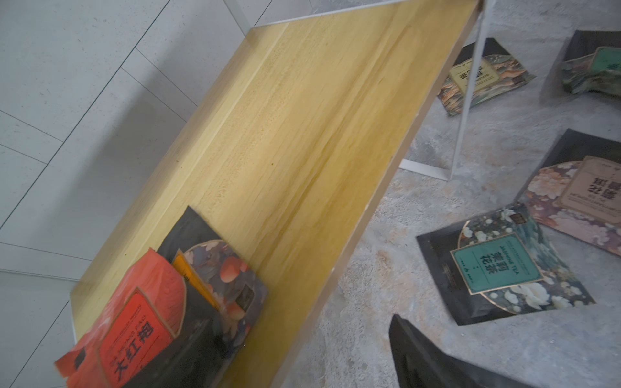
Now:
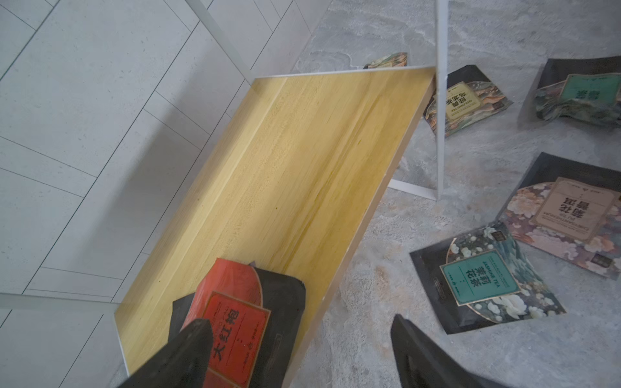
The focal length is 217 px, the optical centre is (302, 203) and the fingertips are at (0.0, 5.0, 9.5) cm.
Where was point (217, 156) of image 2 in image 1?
[201, 112]
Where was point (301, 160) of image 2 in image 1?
[305, 107]
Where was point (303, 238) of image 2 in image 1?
[306, 196]
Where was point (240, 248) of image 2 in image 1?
[224, 213]
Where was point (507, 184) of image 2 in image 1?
[527, 164]
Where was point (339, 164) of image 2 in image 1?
[354, 107]
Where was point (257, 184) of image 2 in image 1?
[249, 139]
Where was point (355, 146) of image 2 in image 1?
[376, 86]
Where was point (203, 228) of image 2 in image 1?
[181, 192]
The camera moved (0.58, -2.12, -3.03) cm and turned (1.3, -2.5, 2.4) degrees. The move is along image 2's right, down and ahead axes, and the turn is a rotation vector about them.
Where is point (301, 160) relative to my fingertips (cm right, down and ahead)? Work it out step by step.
In image 1: (305, 107)
Lens distortion: small
Corrected for the turn = (305, 107) rotated by (-1.3, 2.5, -2.4) degrees = (311, 112)
Disparity in y = 112 − 160 = -48 px
Pixels from centre = 112 − 203 = -91 px
Depth = (focal length × move down − pixels from centre × move ahead) ÷ disparity = (217 × (-2.12) − (-91) × (-3.03)) ÷ (-48) = (-460.04 − 275.73) ÷ (-48) = -735.77 ÷ (-48) = 15.3 cm
Right of the camera ≈ 0.0 cm
Down from the camera ≈ -2.8 cm
Offset = (right, down, depth) − fingertips = (0.0, -2.8, 15.3) − (0.0, 5.0, 9.5) = (0.0, -7.8, 5.8) cm
Between the fingers? no
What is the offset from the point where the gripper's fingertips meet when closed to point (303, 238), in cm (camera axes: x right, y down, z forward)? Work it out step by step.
In image 1: (306, 196)
Lens distortion: small, but non-square pixels can throw off triangulation
Estimated depth ≈ 13.4 cm
Right of the camera ≈ 0.1 cm
Down from the camera ≈ 2.0 cm
Offset = (right, down, depth) − fingertips = (0.1, 2.0, 13.4) − (0.0, 5.0, 9.5) = (0.1, -3.0, 3.9) cm
Between the fingers? no
